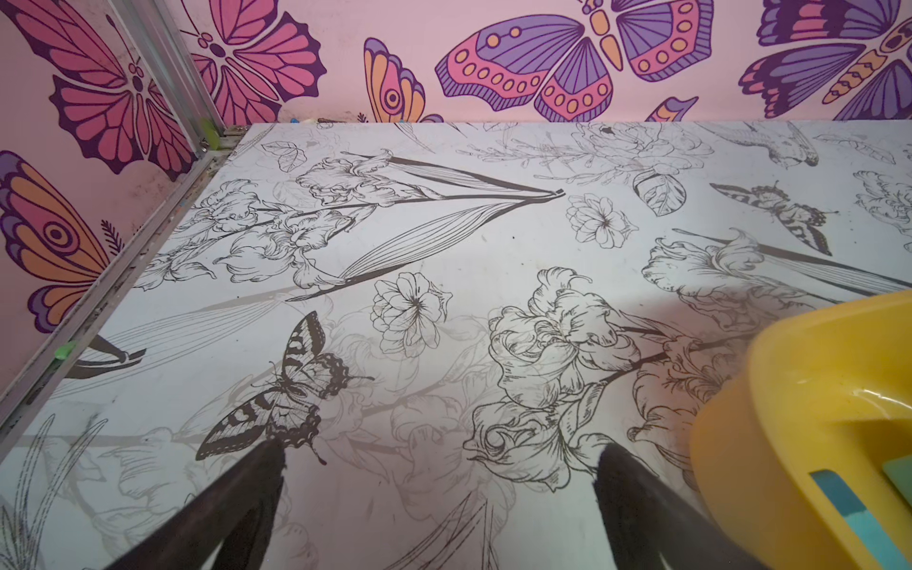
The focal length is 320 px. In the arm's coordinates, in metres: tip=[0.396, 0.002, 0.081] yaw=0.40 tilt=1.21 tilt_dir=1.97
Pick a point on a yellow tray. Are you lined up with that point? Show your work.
Yellow tray: pixel (815, 410)
Where the gripper would land if lowered vertically: (449, 510)
Gap right in the picture ≈ 0.200 m
Gap up in the picture ≈ 0.040 m
Picture right, in the arm's axes = (cos(yaw), sin(yaw)) = (cos(0.40), sin(0.40)) = (0.921, 0.389)
Picture up, in the arm's axes = (-sin(yaw), cos(yaw)) = (-0.389, 0.921)
Move = gap right · picture right + gap up · picture up = 0.200 · (0.921, 0.389) + 0.040 · (-0.389, 0.921) = (0.169, 0.115) m
Target = tip + move = (0.396, 0.002) + (0.169, 0.115) = (0.565, 0.117) m
Length of the move = √(0.169² + 0.115²) = 0.204 m
Lined up (within 0.02 m)? 0.204 ≥ 0.02, so no
